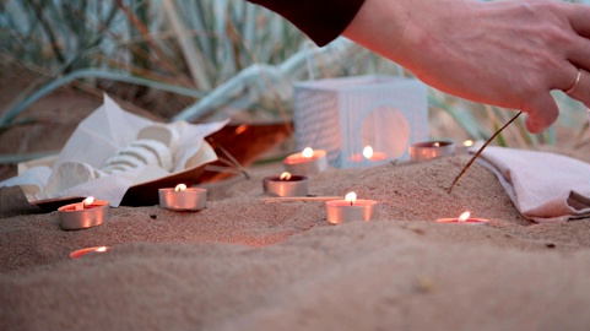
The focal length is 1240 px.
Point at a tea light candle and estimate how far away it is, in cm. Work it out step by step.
Position in the image: (350, 210)
Edge pixels: (328, 211), (375, 207)
Apparent size = sqrt((375 - 328)**2 + (211 - 207)**2) = 47 px
Real size ~ 3.9 cm
Depth = focal length * real size / apparent size = 1240 * 3.9 / 47 = 102.9 cm
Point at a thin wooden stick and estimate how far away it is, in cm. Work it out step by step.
Position in the image: (481, 150)
Edge pixels: (447, 191), (518, 112)
Apparent size = sqrt((518 - 447)**2 + (191 - 112)**2) = 106 px
Real size ~ 9.0 cm
Depth = focal length * real size / apparent size = 1240 * 9.0 / 106 = 105.3 cm
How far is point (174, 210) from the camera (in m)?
1.10
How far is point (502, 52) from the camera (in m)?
0.93
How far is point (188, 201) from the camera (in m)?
1.10
